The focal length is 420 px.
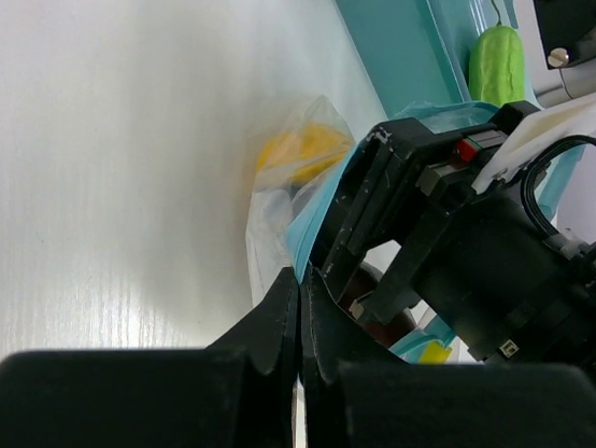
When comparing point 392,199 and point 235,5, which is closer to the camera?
point 392,199

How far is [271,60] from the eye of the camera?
10.45 inches

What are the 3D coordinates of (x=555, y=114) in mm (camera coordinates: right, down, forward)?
(80, -34, 129)

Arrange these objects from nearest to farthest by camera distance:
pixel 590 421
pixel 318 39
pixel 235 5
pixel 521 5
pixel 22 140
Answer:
pixel 590 421
pixel 521 5
pixel 22 140
pixel 235 5
pixel 318 39

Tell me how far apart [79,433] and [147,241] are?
0.650 feet

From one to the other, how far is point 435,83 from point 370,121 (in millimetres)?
69

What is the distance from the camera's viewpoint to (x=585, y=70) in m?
0.120

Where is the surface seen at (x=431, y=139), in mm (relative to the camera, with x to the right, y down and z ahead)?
(45, -28, 141)

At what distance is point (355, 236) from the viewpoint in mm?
159

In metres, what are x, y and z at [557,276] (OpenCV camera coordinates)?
(0.092, 0.018, 0.148)

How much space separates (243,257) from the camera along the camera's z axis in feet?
0.844

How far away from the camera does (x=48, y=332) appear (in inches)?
7.48

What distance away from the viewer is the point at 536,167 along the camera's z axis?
155 mm

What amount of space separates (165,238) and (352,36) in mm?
199

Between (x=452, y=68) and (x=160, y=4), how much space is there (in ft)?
0.551

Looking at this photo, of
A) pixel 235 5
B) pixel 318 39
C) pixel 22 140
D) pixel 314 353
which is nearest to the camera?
pixel 314 353

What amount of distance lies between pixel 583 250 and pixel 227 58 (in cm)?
20.3

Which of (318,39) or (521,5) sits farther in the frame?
(318,39)

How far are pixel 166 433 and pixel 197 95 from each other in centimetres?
22.6

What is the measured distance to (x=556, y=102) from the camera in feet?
0.423

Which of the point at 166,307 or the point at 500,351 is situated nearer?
the point at 500,351

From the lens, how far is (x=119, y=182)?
0.683ft

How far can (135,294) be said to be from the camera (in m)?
0.215
